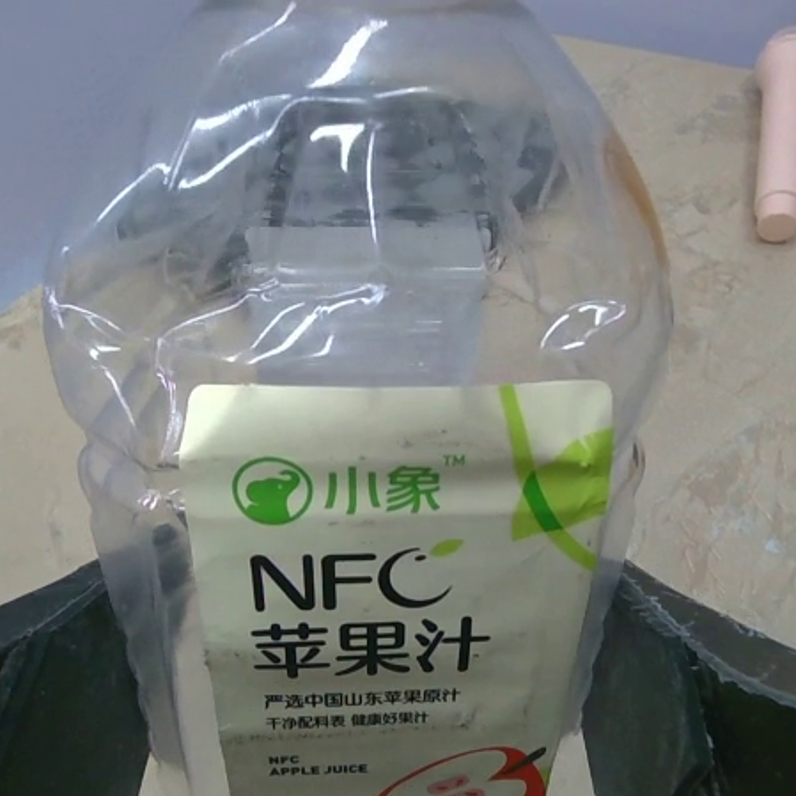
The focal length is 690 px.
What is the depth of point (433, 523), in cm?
8.5
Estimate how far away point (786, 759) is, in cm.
6.1
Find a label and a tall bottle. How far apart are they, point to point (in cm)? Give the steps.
Label: pixel (392, 541), depth: about 8.5 cm
Tall bottle: pixel (421, 562), depth: about 8.7 cm
Difference across the image: about 0.5 cm
Depth difference = 8.7 - 8.5 = 0.2 cm
Total distance = sqrt(difference across the image^2 + depth difference^2) = sqrt(0.5^2 + 0.2^2) = 0.5 cm
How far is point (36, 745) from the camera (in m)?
0.087
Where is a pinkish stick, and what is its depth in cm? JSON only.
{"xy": [791, 62], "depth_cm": 54.1}
